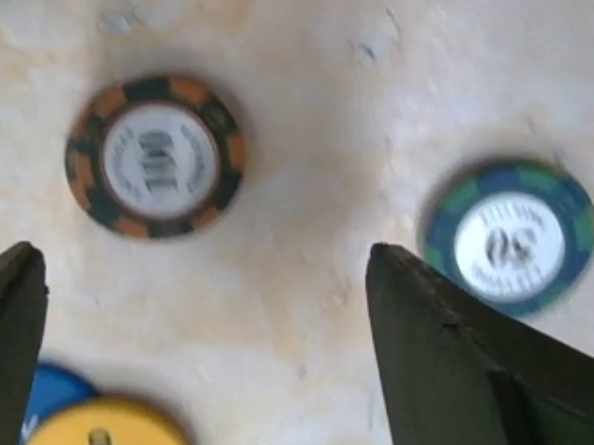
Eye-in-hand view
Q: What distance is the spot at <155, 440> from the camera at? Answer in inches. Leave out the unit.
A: 8.0
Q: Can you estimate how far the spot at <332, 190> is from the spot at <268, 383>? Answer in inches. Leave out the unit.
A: 2.2
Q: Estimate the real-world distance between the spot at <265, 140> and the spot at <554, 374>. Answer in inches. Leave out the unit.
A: 4.3
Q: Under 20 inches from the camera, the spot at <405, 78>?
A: Yes.
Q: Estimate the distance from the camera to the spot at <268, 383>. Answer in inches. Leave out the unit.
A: 8.2
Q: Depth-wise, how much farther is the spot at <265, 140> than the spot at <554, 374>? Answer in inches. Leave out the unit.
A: 3.8
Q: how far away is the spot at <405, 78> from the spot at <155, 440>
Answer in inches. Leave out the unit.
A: 4.4
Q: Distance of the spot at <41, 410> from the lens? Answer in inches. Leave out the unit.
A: 7.9
